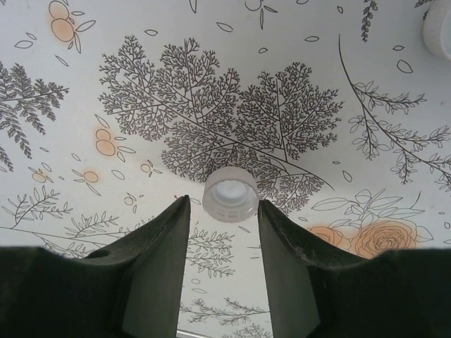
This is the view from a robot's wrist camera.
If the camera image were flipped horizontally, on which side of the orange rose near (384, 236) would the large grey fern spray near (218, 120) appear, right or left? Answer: right
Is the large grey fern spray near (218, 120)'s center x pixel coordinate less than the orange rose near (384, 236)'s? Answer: yes
